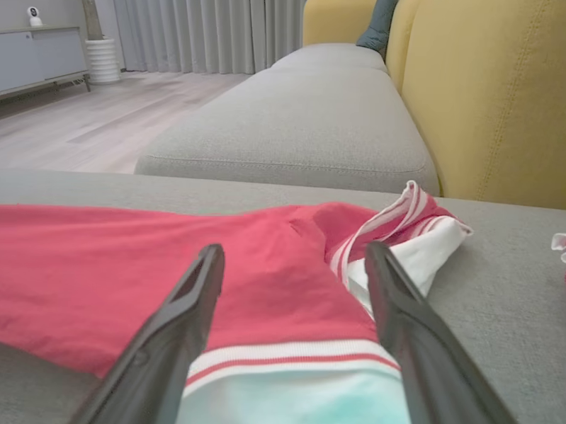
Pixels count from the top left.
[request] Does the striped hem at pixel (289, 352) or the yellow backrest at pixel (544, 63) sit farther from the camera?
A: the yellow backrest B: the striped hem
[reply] A: the yellow backrest
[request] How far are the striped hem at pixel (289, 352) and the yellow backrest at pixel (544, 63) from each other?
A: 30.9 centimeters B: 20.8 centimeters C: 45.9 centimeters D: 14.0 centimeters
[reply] C: 45.9 centimeters
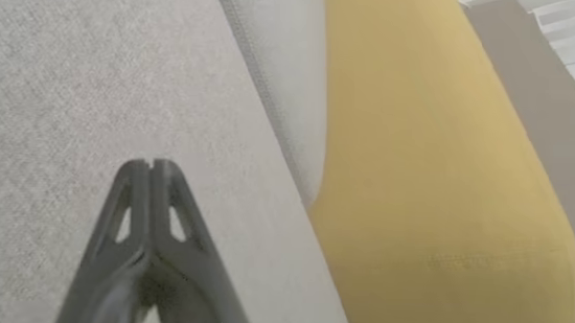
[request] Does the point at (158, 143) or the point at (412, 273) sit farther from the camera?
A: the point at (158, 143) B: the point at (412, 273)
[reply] B: the point at (412, 273)
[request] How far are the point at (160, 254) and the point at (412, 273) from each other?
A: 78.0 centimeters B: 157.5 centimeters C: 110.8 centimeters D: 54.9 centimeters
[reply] A: 78.0 centimeters
